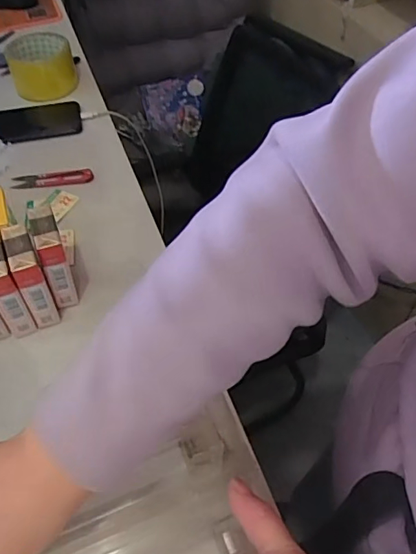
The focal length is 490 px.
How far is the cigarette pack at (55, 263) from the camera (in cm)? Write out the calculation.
Edge pixels: (33, 204), (69, 308)
Real span ≈ 10.2 cm
Span in the image = √((69 - 33)² + (308 - 204)²) = 110 px
Depth = focal length × real span / span in the image = 490 × 10.2 / 110 = 45.4 cm
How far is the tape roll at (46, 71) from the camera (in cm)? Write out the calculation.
Edge pixels: (8, 67), (76, 67)
Real span ≈ 9.5 cm
Span in the image = 76 - 8 = 68 px
Depth = focal length × real span / span in the image = 490 × 9.5 / 68 = 68.5 cm
